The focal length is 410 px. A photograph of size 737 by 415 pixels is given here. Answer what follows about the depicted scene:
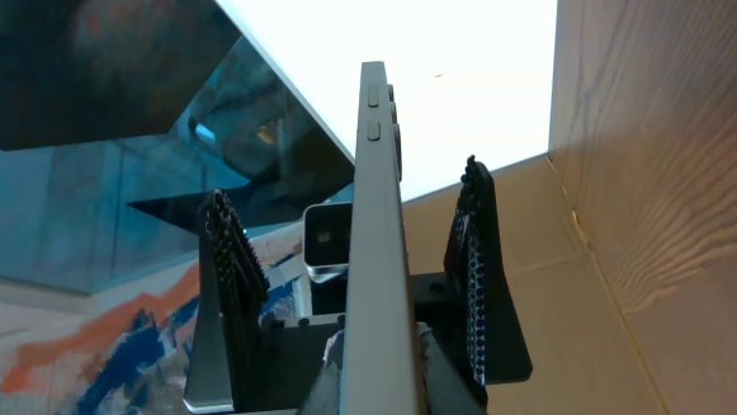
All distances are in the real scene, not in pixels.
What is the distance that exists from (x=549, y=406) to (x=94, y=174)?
87.2cm

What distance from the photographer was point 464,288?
0.596 feet

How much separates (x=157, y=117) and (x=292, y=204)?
35.1 cm

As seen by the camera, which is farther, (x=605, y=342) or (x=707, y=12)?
(x=605, y=342)

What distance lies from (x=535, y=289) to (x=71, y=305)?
3.766ft

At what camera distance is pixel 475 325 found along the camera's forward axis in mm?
150

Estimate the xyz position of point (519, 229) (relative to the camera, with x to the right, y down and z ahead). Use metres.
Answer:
(0.293, 0.042, 0.796)

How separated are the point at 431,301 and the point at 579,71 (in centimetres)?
45.9

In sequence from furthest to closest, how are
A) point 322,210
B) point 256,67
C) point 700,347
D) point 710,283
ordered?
1. point 256,67
2. point 700,347
3. point 710,283
4. point 322,210

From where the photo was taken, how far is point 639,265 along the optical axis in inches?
20.93

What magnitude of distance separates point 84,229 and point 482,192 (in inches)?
38.35

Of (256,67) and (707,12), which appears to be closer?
(707,12)

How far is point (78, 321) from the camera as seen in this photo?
3.496 feet

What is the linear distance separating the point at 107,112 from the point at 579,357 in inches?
32.86

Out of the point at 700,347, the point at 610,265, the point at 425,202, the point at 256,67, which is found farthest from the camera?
the point at 425,202

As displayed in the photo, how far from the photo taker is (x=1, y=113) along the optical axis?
573 mm

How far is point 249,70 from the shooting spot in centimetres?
57.4

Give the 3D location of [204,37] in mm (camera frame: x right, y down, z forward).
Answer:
(-205, -213, 518)

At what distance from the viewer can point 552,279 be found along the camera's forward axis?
2.427 feet

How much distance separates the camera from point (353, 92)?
1.972ft

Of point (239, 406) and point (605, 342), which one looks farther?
point (605, 342)

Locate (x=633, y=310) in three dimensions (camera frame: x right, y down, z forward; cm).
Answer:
(40.3, 15.6, 61.4)

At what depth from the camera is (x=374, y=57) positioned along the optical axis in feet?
1.794
